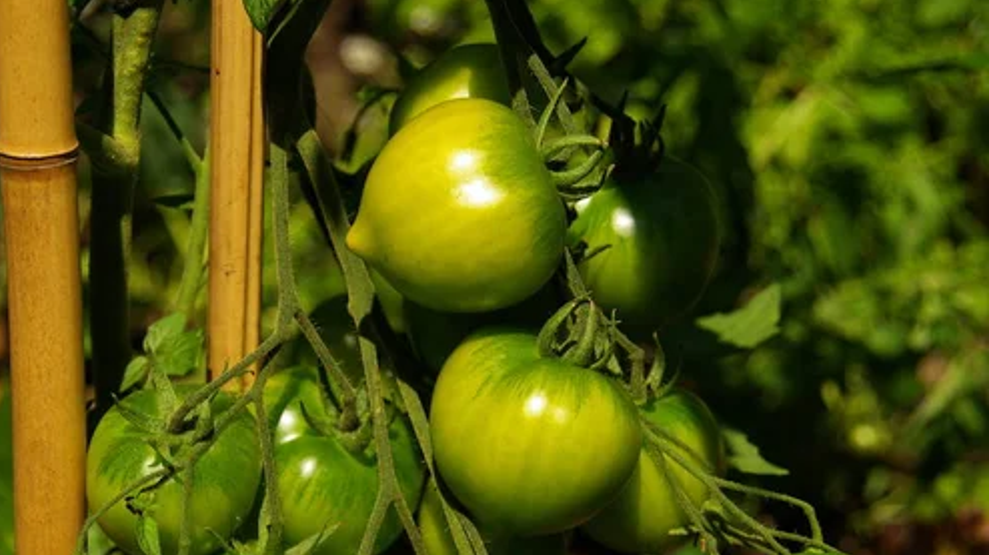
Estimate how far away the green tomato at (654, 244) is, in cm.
118.2
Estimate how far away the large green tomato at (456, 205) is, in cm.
113.4
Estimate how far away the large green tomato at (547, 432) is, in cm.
113.6
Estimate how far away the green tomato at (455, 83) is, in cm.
119.4
